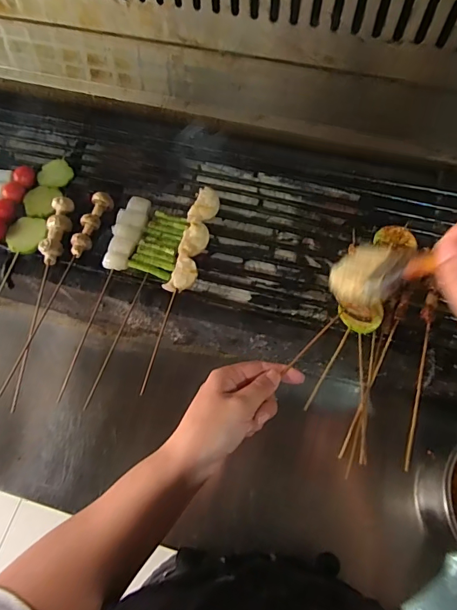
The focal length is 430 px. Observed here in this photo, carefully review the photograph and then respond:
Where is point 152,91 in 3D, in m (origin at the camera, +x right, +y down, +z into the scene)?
(-0.101, -0.282, 0.550)

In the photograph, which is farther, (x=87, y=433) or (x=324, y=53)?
(x=87, y=433)

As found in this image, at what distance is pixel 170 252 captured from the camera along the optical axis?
47.3 cm

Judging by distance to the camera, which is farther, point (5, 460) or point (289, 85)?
point (5, 460)

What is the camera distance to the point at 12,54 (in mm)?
555

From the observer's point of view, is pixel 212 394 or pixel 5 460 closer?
pixel 212 394

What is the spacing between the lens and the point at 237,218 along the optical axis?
0.56 m

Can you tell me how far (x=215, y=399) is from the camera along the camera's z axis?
0.36 meters

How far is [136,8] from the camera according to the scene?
0.45m

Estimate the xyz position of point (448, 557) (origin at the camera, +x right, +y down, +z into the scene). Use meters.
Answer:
(0.244, 0.280, 0.489)

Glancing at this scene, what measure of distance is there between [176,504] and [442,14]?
492mm

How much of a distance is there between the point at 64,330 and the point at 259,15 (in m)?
0.46

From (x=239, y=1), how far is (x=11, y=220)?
1.132 ft

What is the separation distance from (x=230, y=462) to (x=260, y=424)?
188 mm

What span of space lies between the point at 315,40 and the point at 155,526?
48.5cm

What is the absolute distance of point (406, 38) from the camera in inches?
15.84

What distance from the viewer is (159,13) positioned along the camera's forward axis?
447 mm

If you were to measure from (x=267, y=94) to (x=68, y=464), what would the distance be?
520mm

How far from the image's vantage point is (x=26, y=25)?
512 mm

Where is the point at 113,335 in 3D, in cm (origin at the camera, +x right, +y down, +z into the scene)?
(-16.5, 4.3, 61.0)

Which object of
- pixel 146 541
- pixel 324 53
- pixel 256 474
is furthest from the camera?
pixel 256 474

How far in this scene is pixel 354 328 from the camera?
42.4 centimetres

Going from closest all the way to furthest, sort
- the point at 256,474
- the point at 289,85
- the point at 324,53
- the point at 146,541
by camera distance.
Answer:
the point at 146,541, the point at 324,53, the point at 289,85, the point at 256,474
